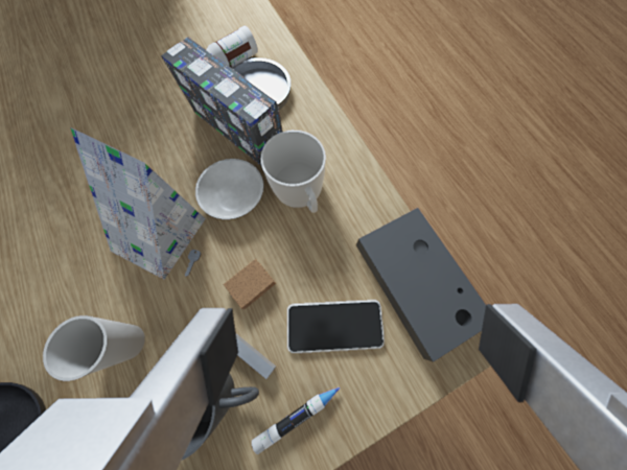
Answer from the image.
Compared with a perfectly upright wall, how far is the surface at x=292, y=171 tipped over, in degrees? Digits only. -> 89
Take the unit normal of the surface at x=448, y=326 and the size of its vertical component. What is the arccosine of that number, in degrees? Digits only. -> 0
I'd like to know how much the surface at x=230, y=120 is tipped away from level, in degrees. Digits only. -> 90
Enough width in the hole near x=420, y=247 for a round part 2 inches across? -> Nope
